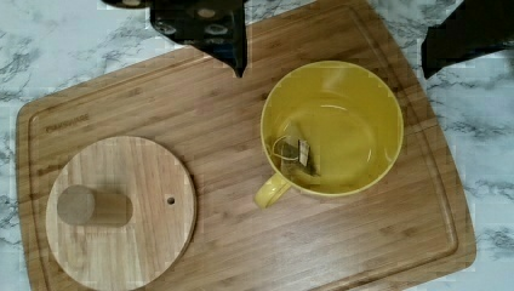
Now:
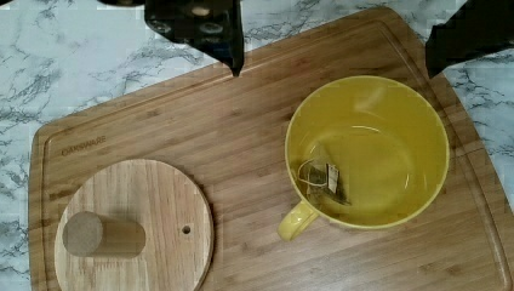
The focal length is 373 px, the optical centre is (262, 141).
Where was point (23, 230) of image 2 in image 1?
[12, 204]
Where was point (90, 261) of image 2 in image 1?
[81, 230]
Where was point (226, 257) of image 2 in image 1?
[207, 224]
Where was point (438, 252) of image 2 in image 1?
[395, 216]
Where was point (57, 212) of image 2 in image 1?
[46, 186]
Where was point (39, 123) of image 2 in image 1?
[21, 101]
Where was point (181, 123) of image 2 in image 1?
[162, 101]
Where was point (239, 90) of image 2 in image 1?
[217, 70]
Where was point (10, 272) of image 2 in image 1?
[1, 243]
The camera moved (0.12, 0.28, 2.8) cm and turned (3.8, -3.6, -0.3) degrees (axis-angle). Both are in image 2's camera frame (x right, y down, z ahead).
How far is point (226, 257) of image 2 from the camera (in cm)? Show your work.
Match in image 1: (207, 224)
Lens distortion: small
Without the rotation = (207, 224) rotated by (-3.8, 3.6, 0.3) degrees = (230, 249)
Parallax in y = 249 - 257 = -8 px, too small to triangulate
Depth: about 32.5 cm
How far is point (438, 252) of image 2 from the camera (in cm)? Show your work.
Match in image 1: (395, 216)
Lens distortion: small
Without the rotation = (395, 216) rotated by (-3.8, 3.6, 0.3) degrees = (424, 245)
Parallax in x = 424 - 438 = -14 px
Pixels from centre = 424 - 262 = 162 px
Depth = (focal length * move right - pixels from centre * move ahead) / parallax = (373 * 0.12 - 162 * 2.8) / (-14) = (44.76 - 453.6) / (-14) = -408.84 / (-14) = 29.2 cm
